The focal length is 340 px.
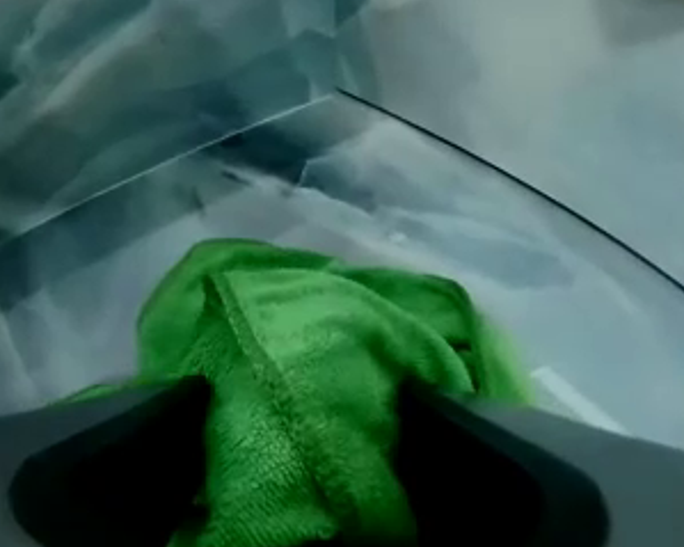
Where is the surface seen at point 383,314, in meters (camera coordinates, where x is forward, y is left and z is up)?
(0.107, -0.013, -0.013)

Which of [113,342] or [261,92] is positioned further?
[261,92]

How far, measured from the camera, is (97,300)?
0.139 m

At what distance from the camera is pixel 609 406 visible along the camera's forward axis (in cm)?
12.6

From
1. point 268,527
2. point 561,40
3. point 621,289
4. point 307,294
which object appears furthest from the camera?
point 621,289

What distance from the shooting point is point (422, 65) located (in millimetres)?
195

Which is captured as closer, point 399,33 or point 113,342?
point 113,342

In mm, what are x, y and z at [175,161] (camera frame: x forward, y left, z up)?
(202, 110, 71)

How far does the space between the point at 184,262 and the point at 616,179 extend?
0.731 ft

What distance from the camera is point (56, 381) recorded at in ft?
0.377

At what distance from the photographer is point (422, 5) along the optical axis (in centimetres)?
16.5

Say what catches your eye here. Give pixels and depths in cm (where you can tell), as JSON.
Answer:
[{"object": "bunched green towel", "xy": [309, 326], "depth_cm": 9.7}, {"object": "sink", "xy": [650, 186]}]

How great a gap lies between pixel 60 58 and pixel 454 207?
0.224 metres

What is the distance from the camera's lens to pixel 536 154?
0.180 metres

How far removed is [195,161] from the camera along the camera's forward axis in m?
0.204

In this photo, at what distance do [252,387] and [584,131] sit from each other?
0.625 ft

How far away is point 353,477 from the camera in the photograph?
3.35 inches

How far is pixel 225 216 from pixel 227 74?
0.099m
